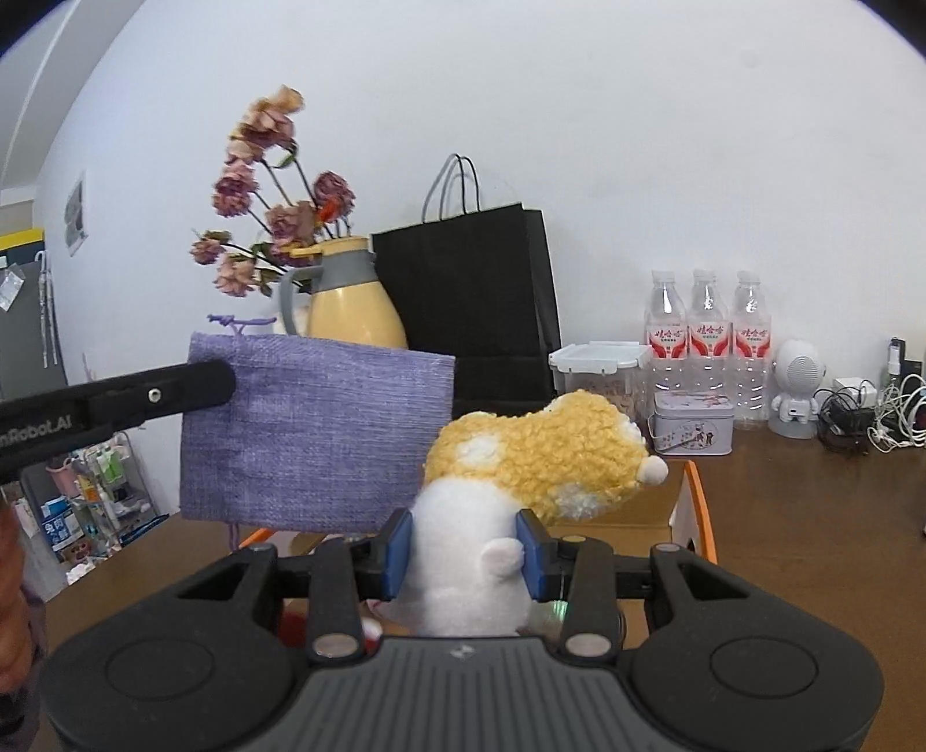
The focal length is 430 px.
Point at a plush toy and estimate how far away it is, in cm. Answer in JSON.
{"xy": [570, 460], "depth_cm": 15.2}
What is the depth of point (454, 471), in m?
0.150
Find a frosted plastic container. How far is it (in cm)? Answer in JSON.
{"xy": [609, 369], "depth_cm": 48.5}
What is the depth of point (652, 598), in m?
0.080
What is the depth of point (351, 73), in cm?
60.1
